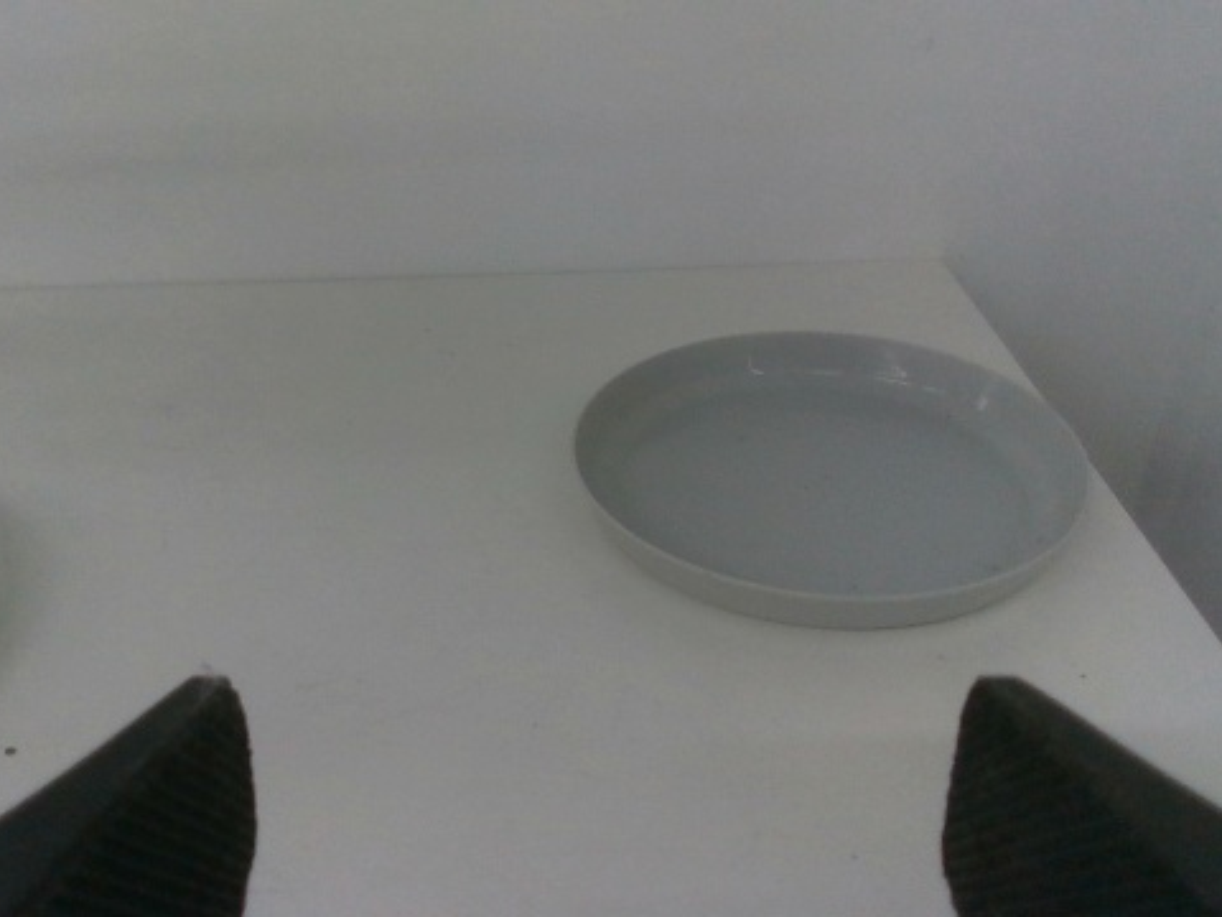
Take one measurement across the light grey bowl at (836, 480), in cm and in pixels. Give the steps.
True size ≈ 17.9 cm
Opposite edges: (576, 454), (1080, 505)
Apparent size = √((1080 − 576)² + (505 − 454)²) = 507 px
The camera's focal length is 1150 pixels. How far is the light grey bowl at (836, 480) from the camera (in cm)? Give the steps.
Depth = focal length × true size / apparent size = 1150 × 17.9 / 507 = 40.6 cm
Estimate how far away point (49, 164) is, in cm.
60.1
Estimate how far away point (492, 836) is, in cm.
30.7
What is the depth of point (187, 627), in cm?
38.2
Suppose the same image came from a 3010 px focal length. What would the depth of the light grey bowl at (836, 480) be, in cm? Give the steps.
Depth = focal length × true size / apparent size = 3010 × 17.9 / 507 = 106.3 cm
